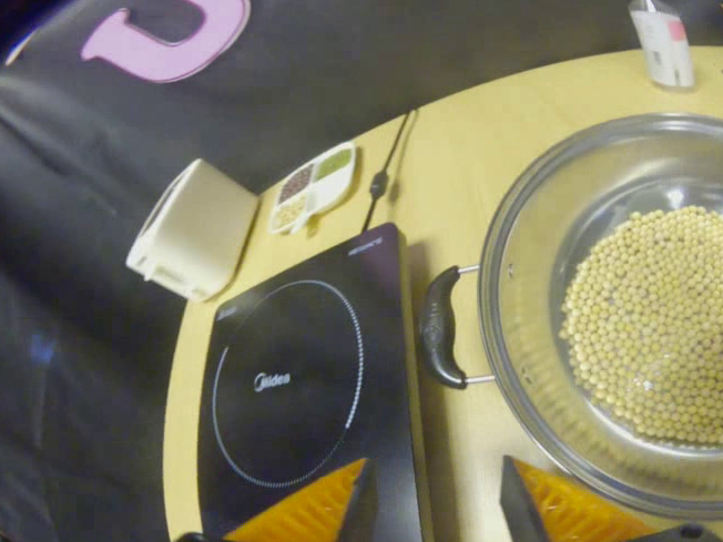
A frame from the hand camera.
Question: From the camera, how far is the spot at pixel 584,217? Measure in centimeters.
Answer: 21.9 centimeters

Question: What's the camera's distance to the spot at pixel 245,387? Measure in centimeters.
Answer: 30.8 centimeters

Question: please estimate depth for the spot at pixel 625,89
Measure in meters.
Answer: 0.302 meters

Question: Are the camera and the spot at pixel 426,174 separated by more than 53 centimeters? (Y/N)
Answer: N

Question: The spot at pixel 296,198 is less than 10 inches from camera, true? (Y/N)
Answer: N

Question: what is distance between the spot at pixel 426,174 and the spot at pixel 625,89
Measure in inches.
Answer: 11.7 inches

